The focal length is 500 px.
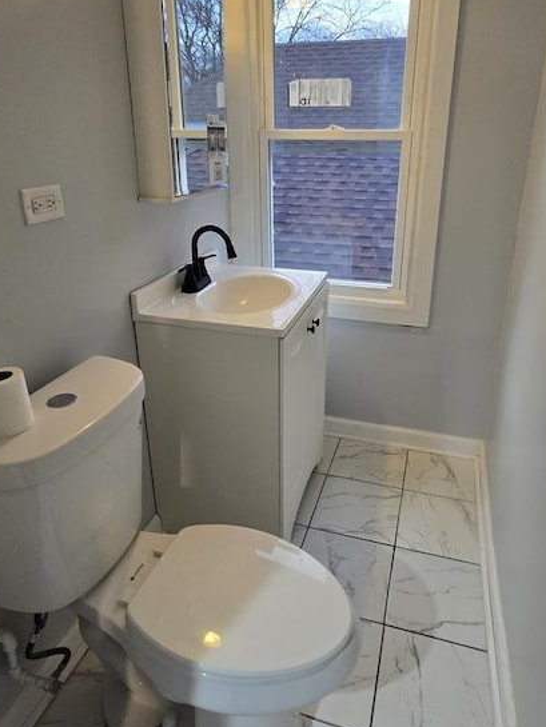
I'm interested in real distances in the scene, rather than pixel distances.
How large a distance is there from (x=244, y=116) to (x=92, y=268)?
1.02 metres

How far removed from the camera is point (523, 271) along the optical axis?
5.18ft

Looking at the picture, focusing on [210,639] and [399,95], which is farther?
[399,95]

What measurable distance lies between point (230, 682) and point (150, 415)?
2.84 feet

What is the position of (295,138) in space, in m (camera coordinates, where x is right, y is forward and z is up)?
(0.09, 1.92, 0.91)

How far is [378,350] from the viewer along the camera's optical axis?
2132 mm

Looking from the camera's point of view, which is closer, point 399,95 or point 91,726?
point 91,726

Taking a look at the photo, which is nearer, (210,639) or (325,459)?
(210,639)

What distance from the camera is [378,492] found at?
6.65ft

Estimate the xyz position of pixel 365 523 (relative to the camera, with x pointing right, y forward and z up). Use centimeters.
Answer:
(34, 188, -58)

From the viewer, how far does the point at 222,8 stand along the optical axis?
5.17 feet

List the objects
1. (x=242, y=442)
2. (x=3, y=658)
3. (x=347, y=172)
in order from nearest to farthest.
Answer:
(x=3, y=658)
(x=242, y=442)
(x=347, y=172)

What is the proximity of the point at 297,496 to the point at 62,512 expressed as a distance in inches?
38.5

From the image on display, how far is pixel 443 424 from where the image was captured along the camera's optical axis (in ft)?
7.16

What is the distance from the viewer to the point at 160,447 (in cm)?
167

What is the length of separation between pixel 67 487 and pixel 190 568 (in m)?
0.33

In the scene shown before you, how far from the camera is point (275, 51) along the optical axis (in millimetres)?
1837

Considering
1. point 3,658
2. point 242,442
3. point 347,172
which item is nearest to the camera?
point 3,658

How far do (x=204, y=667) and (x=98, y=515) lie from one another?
1.16 ft

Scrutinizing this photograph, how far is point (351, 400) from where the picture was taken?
227cm

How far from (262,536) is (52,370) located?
0.64 metres

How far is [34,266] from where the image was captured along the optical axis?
110 centimetres

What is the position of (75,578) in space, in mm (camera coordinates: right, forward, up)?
(-401, 1061, -430)
